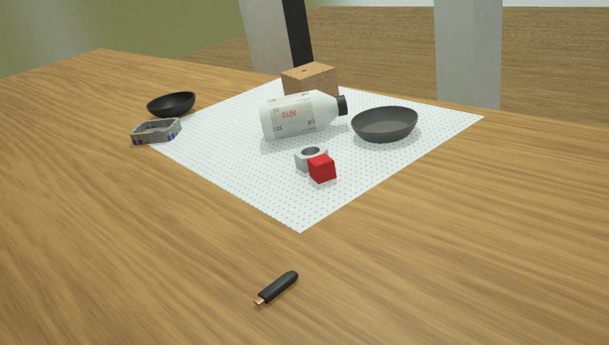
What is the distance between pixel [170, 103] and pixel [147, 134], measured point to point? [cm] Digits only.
16
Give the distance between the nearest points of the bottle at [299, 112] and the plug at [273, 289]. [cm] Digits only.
29
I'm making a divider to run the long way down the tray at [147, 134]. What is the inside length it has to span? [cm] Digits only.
6
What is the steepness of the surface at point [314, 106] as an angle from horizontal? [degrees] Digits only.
58
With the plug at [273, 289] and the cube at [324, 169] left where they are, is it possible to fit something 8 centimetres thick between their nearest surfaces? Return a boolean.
True
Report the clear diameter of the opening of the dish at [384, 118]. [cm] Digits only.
9
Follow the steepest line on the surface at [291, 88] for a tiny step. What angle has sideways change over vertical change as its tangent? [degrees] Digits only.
0
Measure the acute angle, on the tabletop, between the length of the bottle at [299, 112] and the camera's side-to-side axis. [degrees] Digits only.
7
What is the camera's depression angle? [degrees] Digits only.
28
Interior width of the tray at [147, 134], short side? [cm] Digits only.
5
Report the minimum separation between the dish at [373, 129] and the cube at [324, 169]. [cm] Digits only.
7
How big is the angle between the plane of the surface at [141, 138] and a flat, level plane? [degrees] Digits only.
89
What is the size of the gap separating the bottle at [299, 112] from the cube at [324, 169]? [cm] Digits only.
10
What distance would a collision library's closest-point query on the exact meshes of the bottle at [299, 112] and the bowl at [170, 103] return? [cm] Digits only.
19
